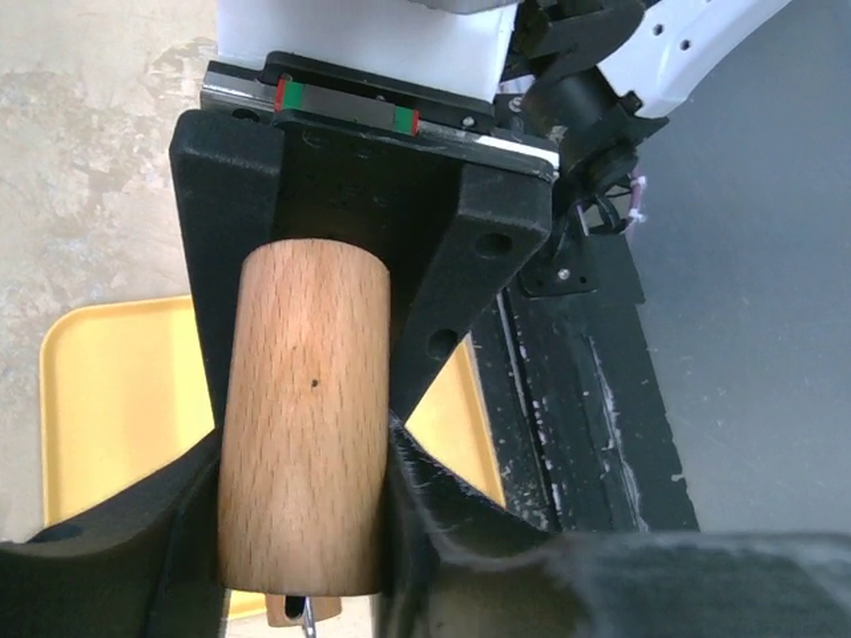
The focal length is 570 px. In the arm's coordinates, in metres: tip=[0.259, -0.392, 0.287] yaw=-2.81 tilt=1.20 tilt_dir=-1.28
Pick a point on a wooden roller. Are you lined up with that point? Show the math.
Wooden roller: pixel (307, 386)
Going straight down, the gripper lands at: (311, 417)
Offset right in the picture ≈ -0.005 m
Offset up in the picture ≈ -0.005 m, after correcting for the viewing angle (in raw pixels, the point is above the landing spot)
Picture right, in the arm's axes = (cos(yaw), sin(yaw)) = (cos(-2.81), sin(-2.81)) = (-0.946, -0.326)
Picture up, in the arm's axes = (-sin(yaw), cos(yaw)) = (0.326, -0.946)
Move = offset right × picture right + offset up × picture up = -0.005 × (-0.946, -0.326) + (-0.005) × (0.326, -0.946) = (0.003, 0.006) m
Target = tip + move = (0.259, -0.392) + (0.003, 0.006) = (0.262, -0.386) m
Distance to move = √(0.003² + 0.006²) = 0.007 m
Lined up (within 0.02 m)? 0.007 < 0.02, so yes
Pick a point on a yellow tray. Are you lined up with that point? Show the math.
Yellow tray: pixel (124, 391)
Going straight down, the gripper lands at: (311, 417)
Offset right in the picture ≈ -0.114 m
Offset up in the picture ≈ 0.067 m
Picture right, in the arm's axes = (cos(yaw), sin(yaw)) = (cos(-2.81), sin(-2.81)) = (-0.946, -0.326)
Picture up, in the arm's axes = (-sin(yaw), cos(yaw)) = (0.326, -0.946)
Move = offset right × picture right + offset up × picture up = -0.114 × (-0.946, -0.326) + 0.067 × (0.326, -0.946) = (0.130, -0.026) m
Target = tip + move = (0.259, -0.392) + (0.130, -0.026) = (0.389, -0.418) m
Distance to move = √(0.130² + (-0.026)²) = 0.133 m
Lined up (within 0.02 m)? 0.133 ≥ 0.02, so no
